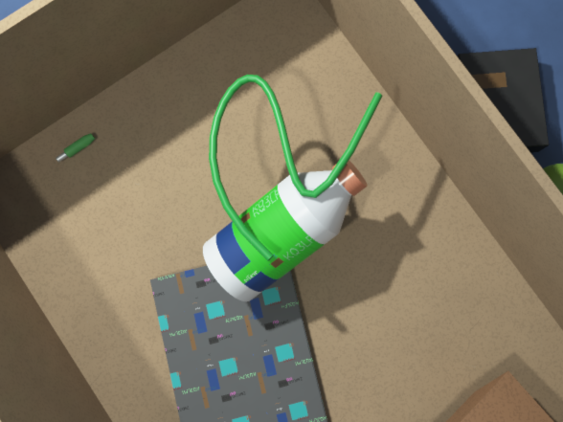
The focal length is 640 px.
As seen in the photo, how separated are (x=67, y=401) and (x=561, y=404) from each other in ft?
1.411

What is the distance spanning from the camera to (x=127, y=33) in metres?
0.562

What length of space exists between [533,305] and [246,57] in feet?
1.181

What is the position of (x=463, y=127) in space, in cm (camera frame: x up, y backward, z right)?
(6.5, -48.9, 14.2)

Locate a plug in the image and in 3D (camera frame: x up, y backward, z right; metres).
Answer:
(76, 146), at (0.061, -0.610, -0.193)

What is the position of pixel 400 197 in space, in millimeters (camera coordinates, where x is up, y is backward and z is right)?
(13, -600, 113)

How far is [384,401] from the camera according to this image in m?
0.576

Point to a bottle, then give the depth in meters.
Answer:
(281, 232), 0.508 meters

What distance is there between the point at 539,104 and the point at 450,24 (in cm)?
12.0

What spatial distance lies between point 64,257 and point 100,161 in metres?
0.097

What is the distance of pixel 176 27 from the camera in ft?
1.977

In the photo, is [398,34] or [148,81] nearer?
[398,34]

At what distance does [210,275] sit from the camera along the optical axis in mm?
588

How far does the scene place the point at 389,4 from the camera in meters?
0.472

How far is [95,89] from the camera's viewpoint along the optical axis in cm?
61.5

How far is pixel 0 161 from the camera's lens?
62.2 centimetres

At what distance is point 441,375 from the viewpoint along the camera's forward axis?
1.892ft
